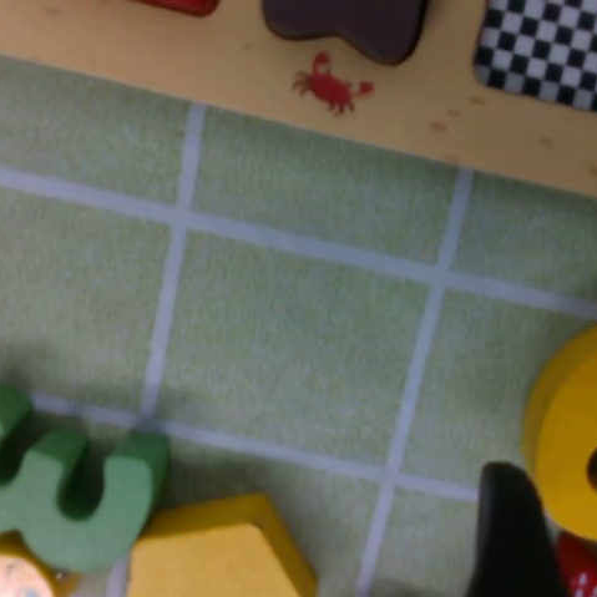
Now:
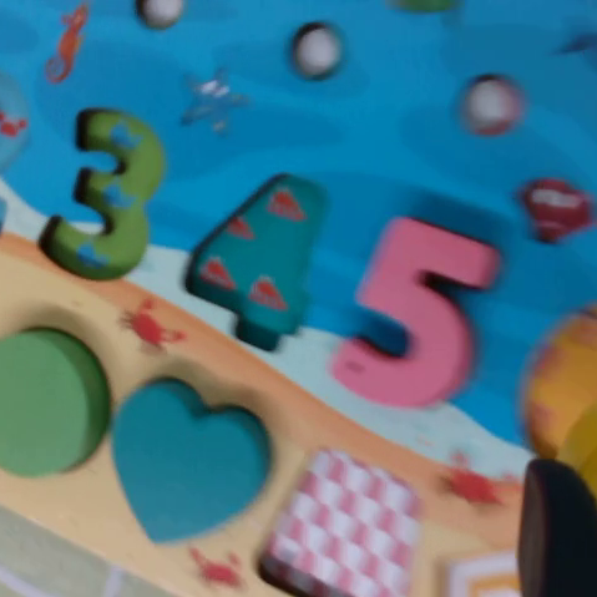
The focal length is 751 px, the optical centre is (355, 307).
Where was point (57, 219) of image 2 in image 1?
out of view
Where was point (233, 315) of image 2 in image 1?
out of view
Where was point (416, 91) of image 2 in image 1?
out of view
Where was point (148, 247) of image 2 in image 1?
out of view
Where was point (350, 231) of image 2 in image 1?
out of view
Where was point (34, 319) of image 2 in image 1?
out of view
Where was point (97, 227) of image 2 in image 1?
out of view
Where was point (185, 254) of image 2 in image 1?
out of view
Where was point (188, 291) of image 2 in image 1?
out of view
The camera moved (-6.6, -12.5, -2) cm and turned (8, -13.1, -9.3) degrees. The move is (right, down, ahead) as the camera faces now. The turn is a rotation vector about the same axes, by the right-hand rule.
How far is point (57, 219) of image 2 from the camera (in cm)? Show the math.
In image 1: out of view, so can't triangulate
Depth ≈ 17.5 cm
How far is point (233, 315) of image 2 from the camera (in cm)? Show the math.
In image 1: out of view, so can't triangulate
Depth ≈ 16.6 cm
